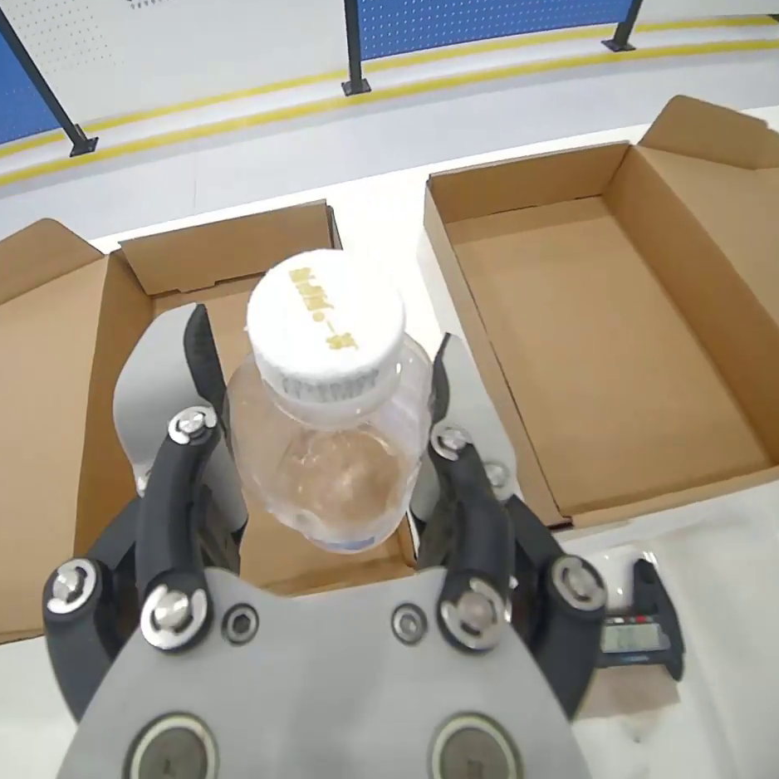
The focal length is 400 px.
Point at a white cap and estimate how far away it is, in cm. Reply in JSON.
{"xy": [324, 320], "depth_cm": 8.7}
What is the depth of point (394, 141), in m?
1.779
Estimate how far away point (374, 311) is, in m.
0.088
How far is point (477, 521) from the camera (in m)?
0.075
